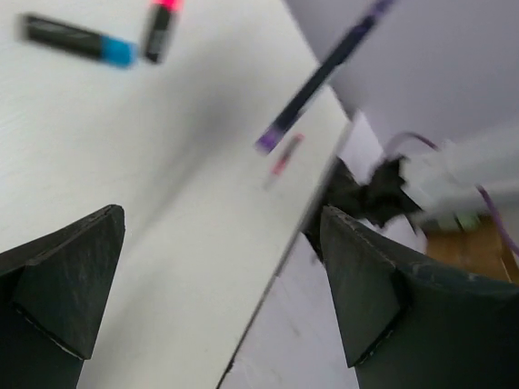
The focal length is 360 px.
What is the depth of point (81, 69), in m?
0.347
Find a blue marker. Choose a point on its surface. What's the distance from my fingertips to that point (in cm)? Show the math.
Where the fingertips would meet: pixel (220, 214), depth ≈ 14.9 cm
Blue marker: pixel (89, 44), depth ≈ 34.3 cm
Ahead = object depth - fingertip depth = 34.3 - 14.9 = 19.4 cm
Right of the fingertips ≈ -13.4 cm
Down from the fingertips ≈ -14.3 cm
Total distance = √(ahead² + right² + down²) = √(19.4² + (-13.4)² + (-14.3)²) = 27.6 cm
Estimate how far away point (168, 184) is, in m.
0.392
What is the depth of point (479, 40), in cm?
61.8
